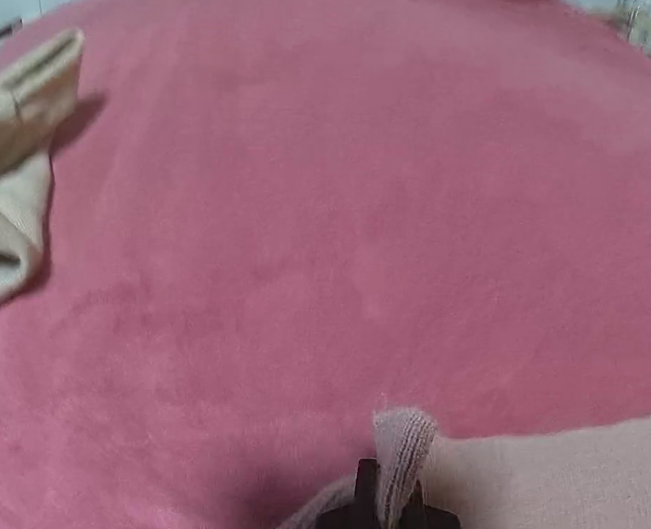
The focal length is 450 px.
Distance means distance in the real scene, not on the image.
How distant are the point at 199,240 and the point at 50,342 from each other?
9.3 centimetres

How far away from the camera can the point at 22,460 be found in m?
0.143

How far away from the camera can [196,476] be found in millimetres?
144

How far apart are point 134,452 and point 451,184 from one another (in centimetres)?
23.0

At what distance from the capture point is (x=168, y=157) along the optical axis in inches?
11.46

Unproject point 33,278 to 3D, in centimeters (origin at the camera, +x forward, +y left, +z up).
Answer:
(21.5, 16.6, 0.1)

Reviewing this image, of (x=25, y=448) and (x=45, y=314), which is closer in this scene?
(x=25, y=448)

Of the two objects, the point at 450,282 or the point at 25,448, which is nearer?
the point at 25,448

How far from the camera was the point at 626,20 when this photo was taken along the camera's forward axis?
3.930 feet

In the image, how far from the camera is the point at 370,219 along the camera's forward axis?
0.802ft

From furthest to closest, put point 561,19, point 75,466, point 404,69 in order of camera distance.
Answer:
point 561,19 → point 404,69 → point 75,466

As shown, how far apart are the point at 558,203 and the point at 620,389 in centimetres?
14.2

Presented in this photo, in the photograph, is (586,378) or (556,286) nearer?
(586,378)

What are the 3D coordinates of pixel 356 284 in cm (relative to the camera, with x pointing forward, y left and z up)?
(21.1, -1.5, -0.9)

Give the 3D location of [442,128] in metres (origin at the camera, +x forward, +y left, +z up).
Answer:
(0.326, -0.086, 0.107)

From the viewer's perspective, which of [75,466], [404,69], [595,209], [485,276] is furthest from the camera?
[404,69]

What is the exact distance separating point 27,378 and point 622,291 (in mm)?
316

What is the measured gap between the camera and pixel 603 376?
0.576 feet

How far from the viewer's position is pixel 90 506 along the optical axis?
0.437 feet

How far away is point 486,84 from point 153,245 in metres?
0.355

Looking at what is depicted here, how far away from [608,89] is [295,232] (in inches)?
19.89

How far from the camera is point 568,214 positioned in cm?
26.2

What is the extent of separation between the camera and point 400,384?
0.566ft
